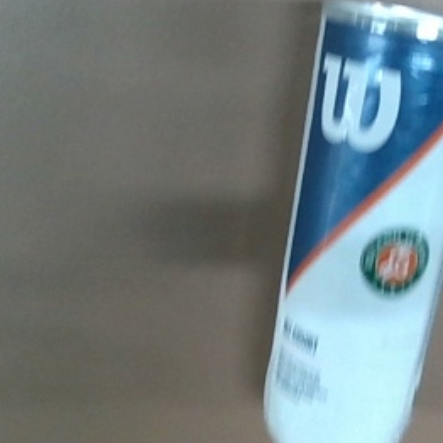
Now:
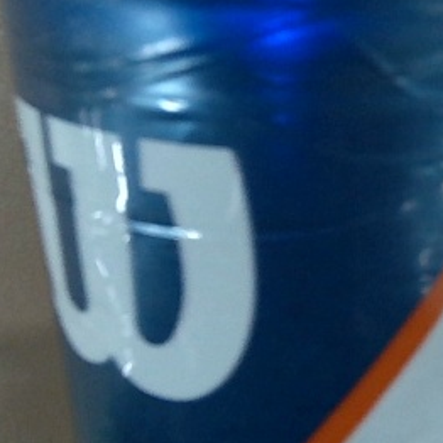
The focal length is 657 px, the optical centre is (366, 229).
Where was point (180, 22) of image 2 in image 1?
[384, 40]
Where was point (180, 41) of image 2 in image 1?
[383, 45]
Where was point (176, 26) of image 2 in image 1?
[383, 41]
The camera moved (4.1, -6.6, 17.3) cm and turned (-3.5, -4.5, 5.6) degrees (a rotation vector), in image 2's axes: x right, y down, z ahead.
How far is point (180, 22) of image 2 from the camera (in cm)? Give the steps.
Match in image 1: (384, 40)
Lens distortion: small
With the camera's turn undone = (384, 40) rotated by (3.5, 4.5, -5.6) degrees = (416, -9)
Disparity in x = 416 - 180 = 236 px
Pixels from centre = 416 - 366 = 50 px
Depth = (focal length × move right - pixels from centre × move ahead) / disparity = (657 × 4.1 - 50 × 17.3) / 236 = (2693.7 - 865) / 236 = 1828.7 / 236 = 7.7 cm
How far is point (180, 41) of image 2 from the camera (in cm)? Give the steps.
Match in image 1: (383, 45)
Lens distortion: small
With the camera's turn undone = (383, 45) rotated by (3.5, 4.5, -5.6) degrees = (415, -3)
Disparity in x = 415 - 180 = 235 px
Pixels from centre = 415 - 366 = 49 px
Depth = (focal length × move right - pixels from centre × move ahead) / disparity = (657 × 4.1 - 49 × 17.3) / 235 = (2693.7 - 847.7) / 235 = 1846 / 235 = 7.9 cm
